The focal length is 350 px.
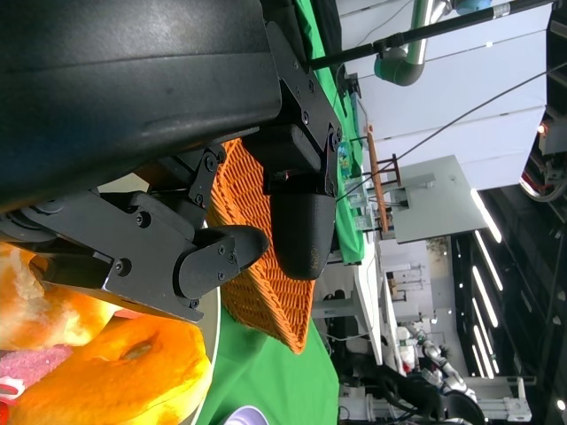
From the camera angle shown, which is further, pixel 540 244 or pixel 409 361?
pixel 540 244

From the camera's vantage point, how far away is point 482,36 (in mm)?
1693

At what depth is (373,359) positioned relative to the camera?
1954mm

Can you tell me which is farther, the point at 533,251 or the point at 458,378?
the point at 533,251

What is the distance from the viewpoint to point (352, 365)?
1979 millimetres

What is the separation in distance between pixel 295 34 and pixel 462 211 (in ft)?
3.456

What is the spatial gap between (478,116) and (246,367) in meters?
2.045

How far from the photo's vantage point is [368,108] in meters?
1.983

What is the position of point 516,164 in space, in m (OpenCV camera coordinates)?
(1.453, -0.309, 2.205)

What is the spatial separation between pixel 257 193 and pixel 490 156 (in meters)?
2.133

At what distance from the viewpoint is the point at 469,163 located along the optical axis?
7.266ft

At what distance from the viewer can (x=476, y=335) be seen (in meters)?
5.303

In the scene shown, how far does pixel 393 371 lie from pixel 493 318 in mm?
4083

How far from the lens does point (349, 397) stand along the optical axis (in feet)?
8.992

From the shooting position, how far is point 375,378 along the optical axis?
2007mm

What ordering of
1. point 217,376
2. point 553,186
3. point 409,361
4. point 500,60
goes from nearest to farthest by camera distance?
point 217,376 → point 500,60 → point 409,361 → point 553,186

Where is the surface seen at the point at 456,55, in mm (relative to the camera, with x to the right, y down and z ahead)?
(852, -805, 1761)

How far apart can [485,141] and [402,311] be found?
13.036 feet

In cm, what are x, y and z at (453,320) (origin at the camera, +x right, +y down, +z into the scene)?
(253.8, 169.3, 537.8)

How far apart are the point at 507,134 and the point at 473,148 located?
19.4cm

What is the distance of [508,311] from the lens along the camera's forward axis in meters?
5.110

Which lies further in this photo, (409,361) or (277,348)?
(409,361)

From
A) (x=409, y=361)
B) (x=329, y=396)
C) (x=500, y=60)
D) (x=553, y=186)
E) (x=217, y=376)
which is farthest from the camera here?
(x=553, y=186)
